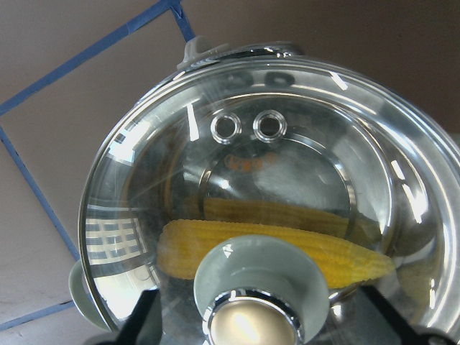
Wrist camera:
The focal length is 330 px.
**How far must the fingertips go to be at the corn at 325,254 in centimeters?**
9.6 cm

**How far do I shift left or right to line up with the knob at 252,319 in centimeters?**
Left by 0.4 cm

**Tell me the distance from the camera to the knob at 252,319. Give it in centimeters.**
13.0 cm

